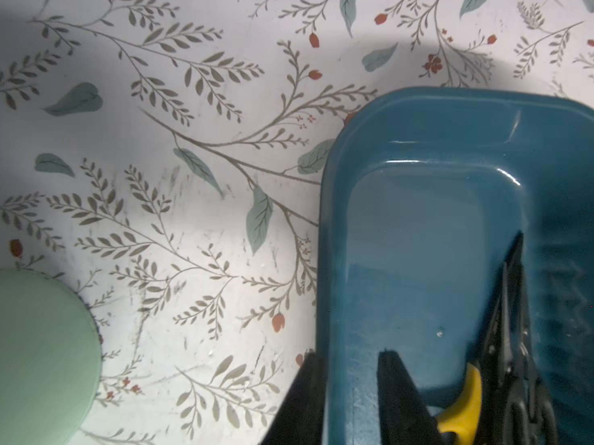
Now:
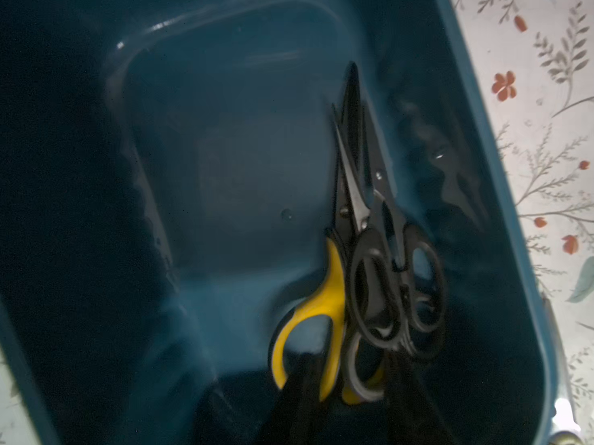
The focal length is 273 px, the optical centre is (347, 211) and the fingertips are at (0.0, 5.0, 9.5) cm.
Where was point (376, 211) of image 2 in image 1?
[519, 361]
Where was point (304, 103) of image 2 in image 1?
[473, 246]
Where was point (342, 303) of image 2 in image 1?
[475, 429]
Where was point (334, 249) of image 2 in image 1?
[478, 378]
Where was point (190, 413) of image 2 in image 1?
out of view
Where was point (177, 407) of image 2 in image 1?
out of view
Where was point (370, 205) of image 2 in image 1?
[515, 353]
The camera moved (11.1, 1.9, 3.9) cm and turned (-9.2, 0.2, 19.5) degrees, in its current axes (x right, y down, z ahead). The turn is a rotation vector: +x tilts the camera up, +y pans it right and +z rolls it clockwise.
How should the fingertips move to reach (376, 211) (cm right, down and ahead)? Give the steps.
Match in image 1: (519, 361)
Lens distortion: small
Without the rotation = (519, 361) rotated by (9.2, -0.2, -19.5) degrees = (539, 248)
Parallax in x = 539 - 376 = 163 px
Pixels from centre = 539 - 347 = 192 px
Depth = (focal length * move right - pixels from centre * move ahead) / parallax = (273 * 11.1 - 192 * 3.9) / 163 = (3030.3 - 748.8) / 163 = 2281.5 / 163 = 14.0 cm
Right of the camera = (x - centre x) * depth / focal length = (376 - 347) * 14.0 / 273 = 1.5 cm
Down from the camera = (y - centre y) * depth / focal length = (211 - 211) * 14.0 / 273 = 0.0 cm
From the fingertips = (right, down, depth) - fingertips = (1.5, 0.0, 14.0) - (0.0, 5.0, 9.5) = (1.5, -5.0, 4.5) cm
Between the fingers? no
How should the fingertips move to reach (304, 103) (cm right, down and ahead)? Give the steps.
Match in image 1: (473, 246)
Lens distortion: small
Without the rotation = (473, 246) rotated by (9.2, -0.2, -19.5) degrees = (470, 159)
Parallax in x = 470 - 304 = 166 px
Pixels from centre = 470 - 347 = 123 px
Depth = (focal length * move right - pixels from centre * move ahead) / parallax = (273 * 11.1 - 123 * 3.9) / 166 = (3030.3 - 479.7) / 166 = 2550.6 / 166 = 15.4 cm
Right of the camera ~ -2.4 cm
Down from the camera ~ -5.7 cm
From the fingertips = (right, down, depth) - fingertips = (-2.4, -5.7, 15.4) - (0.0, 5.0, 9.5) = (-2.4, -10.7, 5.9) cm
Between the fingers? no
